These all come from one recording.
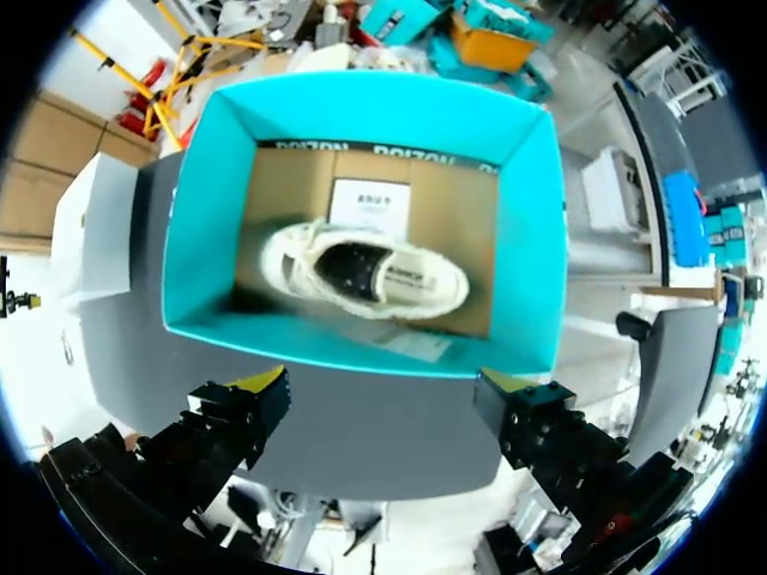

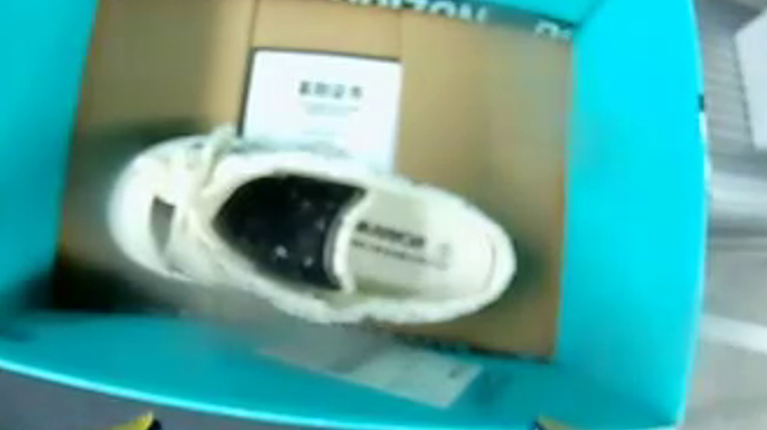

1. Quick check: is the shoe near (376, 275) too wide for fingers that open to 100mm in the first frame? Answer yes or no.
no
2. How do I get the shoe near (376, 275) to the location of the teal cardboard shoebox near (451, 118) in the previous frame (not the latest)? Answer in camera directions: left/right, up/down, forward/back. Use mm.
89mm right, 189mm up and 32mm back
